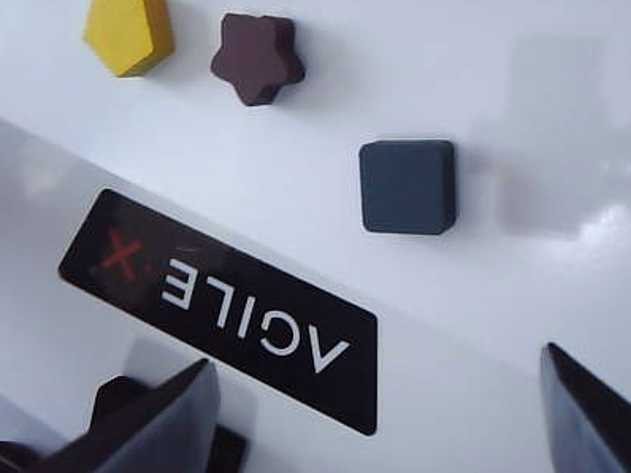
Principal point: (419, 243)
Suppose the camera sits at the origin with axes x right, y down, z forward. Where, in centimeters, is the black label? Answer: (-7.8, 3.6, 34.8)
